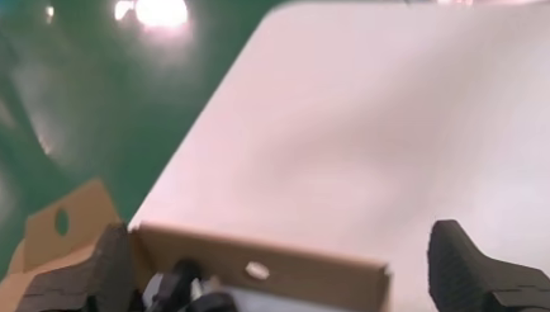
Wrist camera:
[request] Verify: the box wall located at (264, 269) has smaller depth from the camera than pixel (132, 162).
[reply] Yes
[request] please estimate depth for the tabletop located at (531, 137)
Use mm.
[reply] 467 millimetres.
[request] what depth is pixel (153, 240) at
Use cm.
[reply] 38.5 centimetres.
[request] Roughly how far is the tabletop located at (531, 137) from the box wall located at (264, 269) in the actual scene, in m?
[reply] They're about 0.255 metres apart.
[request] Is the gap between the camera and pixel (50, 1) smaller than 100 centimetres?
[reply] No
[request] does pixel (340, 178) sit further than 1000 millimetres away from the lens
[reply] No
